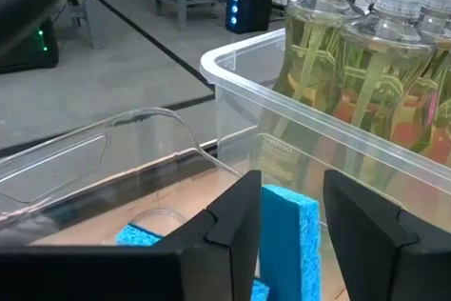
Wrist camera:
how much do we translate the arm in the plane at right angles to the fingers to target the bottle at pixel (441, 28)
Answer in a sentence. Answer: Getting the TCP in line with the bottle at pixel (441, 28) takes 0.107 m to the right and 0.051 m up.
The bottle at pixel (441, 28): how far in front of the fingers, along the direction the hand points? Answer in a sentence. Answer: The fingertips would draw level with the bottle at pixel (441, 28) after a forward move of 0.121 m.
